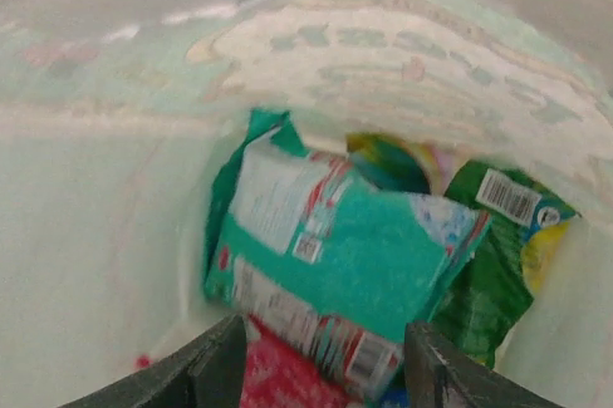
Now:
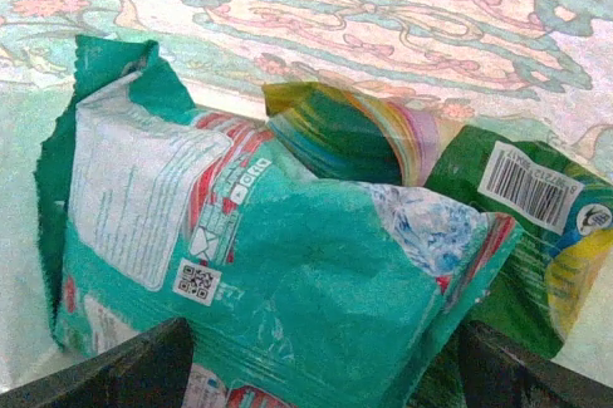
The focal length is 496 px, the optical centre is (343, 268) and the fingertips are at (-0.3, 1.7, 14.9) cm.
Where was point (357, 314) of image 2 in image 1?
[399, 269]
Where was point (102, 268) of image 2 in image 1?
[249, 240]
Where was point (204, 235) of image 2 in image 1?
[314, 221]
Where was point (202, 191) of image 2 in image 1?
[315, 196]
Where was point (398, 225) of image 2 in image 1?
[425, 217]
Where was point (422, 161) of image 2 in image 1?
[442, 180]
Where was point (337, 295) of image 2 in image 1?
[388, 257]
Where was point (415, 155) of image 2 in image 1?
[437, 177]
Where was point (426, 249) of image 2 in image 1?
[440, 231]
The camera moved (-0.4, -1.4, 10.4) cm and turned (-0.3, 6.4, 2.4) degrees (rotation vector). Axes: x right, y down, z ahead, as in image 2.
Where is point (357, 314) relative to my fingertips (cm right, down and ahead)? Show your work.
Same point in image 1: (399, 269)
Lens distortion: small
Without the rotation = (399, 269) rotated by (0.3, -6.4, -2.4) degrees = (343, 265)
Parallax in y = 265 - 314 = -49 px
Pixels from centre = 265 - 268 = -3 px
Depth = (focal length * move down - pixels from centre * move ahead) / parallax = (496 * (-1.4) - (-3) * 10.4) / (-49) = (-694.4 - (-31.2)) / (-49) = -663.2 / (-49) = 13.5 cm
Right of the camera = (x - centre x) * depth / focal length = (357 - 343) * 13.5 / 496 = 0.4 cm
Down from the camera = (y - centre y) * depth / focal length = (314 - 268) * 13.5 / 496 = 1.3 cm
From the fingertips = (right, down, depth) - fingertips = (0.4, 1.3, 13.5) - (-0.3, 1.7, 14.9) = (0.7, -0.4, -1.4) cm
If I closed now, would that point be between the fingertips? maybe
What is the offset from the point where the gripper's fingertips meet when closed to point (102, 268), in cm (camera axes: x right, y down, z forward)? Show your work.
Same point in image 1: (249, 240)
Lens distortion: small
Without the rotation = (249, 240) rotated by (0.3, -6.4, -2.4) degrees = (189, 242)
Parallax in x = 189 - 102 = 87 px
Pixels from centre = 189 - 343 = -154 px
Depth = (focal length * move right - pixels from centre * move ahead) / parallax = (496 * (-0.4) - (-154) * 10.4) / 87 = (-198.4 - (-1601.6)) / 87 = 1403.2 / 87 = 16.1 cm
Right of the camera = (x - centre x) * depth / focal length = (102 - 343) * 16.1 / 496 = -7.8 cm
Down from the camera = (y - centre y) * depth / focal length = (268 - 268) * 16.1 / 496 = 0.0 cm
From the fingertips = (right, down, depth) - fingertips = (-7.8, 0.0, 16.1) - (-0.3, 1.7, 14.9) = (-7.5, -1.7, 1.2) cm
If I closed now, would that point be between the fingertips? no
